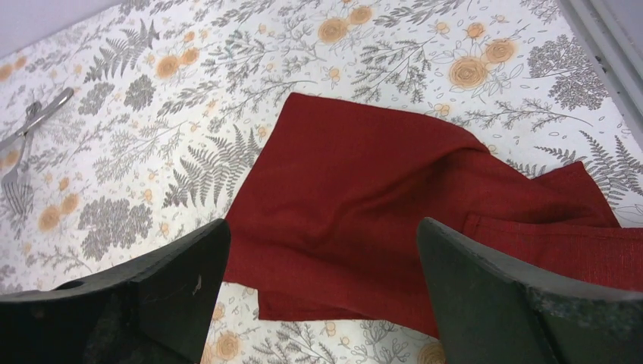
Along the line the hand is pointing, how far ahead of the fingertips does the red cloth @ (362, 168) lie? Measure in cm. 16.9 cm.
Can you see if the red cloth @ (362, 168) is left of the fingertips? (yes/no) No.
